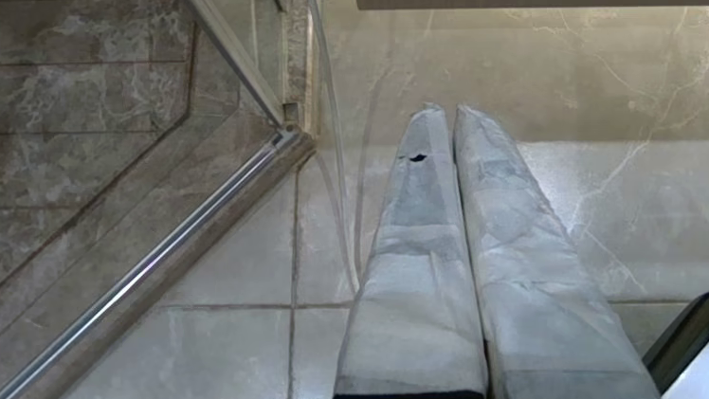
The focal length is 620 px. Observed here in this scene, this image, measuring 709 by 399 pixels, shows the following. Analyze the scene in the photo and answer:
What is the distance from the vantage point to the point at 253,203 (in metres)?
0.65

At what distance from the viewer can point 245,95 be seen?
64.9 centimetres

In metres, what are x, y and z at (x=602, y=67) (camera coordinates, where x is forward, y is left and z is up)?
(0.650, -0.276, 0.147)

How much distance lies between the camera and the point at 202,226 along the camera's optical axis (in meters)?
0.61

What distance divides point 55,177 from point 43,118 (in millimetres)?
70

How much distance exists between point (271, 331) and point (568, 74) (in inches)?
16.52

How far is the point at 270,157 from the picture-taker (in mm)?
622

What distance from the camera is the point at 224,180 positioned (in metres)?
0.62

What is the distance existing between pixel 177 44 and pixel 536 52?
1.321ft

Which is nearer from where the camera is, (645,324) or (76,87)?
(645,324)

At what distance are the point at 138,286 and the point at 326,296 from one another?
181 millimetres

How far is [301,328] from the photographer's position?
625 millimetres

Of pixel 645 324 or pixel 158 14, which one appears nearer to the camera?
pixel 645 324

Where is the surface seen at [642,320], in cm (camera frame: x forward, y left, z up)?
(59.5, -28.7, -12.1)

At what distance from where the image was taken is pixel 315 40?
0.67 meters

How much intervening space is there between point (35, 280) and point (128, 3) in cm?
31.6

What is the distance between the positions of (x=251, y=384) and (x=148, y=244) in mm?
172

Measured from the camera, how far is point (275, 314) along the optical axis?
0.63 m

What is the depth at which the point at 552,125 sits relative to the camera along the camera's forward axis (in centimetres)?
64.3

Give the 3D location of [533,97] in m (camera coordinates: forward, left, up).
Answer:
(0.651, -0.197, 0.113)

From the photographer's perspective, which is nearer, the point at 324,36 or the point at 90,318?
the point at 90,318
